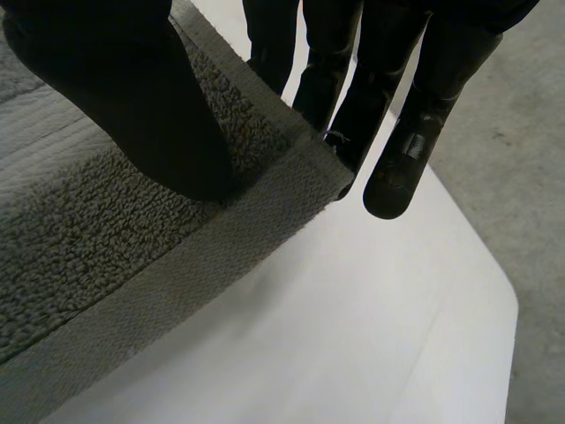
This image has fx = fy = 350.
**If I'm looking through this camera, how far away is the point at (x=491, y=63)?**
Roughly 48.9 centimeters.

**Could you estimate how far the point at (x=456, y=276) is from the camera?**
It's about 47.9 centimeters away.

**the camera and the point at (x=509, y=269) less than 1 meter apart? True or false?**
True.

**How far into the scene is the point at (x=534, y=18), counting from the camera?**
I'd estimate 44.8 centimeters.

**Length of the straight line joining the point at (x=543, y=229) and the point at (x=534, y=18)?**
About 29.4 centimeters.

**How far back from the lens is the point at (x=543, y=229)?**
Roughly 51.7 centimeters.

